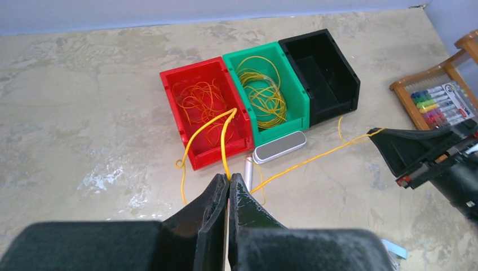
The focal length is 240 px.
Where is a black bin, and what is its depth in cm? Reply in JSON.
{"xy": [322, 69], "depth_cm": 56.2}
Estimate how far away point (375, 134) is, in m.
0.368
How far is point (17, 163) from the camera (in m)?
0.425
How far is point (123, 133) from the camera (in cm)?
46.7
